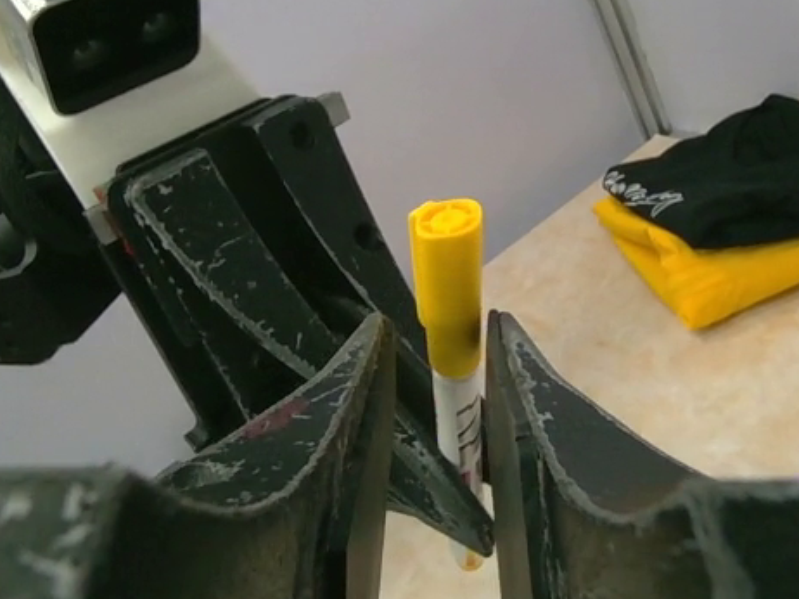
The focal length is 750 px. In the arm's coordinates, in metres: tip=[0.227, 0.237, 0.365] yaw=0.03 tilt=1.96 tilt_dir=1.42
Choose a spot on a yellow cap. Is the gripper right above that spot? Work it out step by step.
Yellow cap: pixel (443, 220)
Where the gripper would land: (453, 350)
Offset right in the image: about 0.013 m
Offset up in the image: about -0.010 m (measured in the arm's xy plane; from this camera angle, the point appears above the landing spot)
Image right, in the arm's axes = (cos(yaw), sin(yaw)) = (cos(0.03), sin(0.03)) = (1.000, 0.030)
Image up, in the arm's axes = (-sin(yaw), cos(yaw)) = (-0.030, 1.000)
Move = offset right * image right + offset up * image up = 0.013 * (1.000, 0.030) + (-0.010) * (-0.030, 1.000) = (0.013, -0.010) m
Goal = tip + move = (0.227, 0.237) + (0.013, -0.010) = (0.240, 0.227) m
Length of the move = sqrt(0.013^2 + (-0.010)^2) = 0.016 m
Lined up (within 0.02 m)? 0.016 < 0.02, so yes
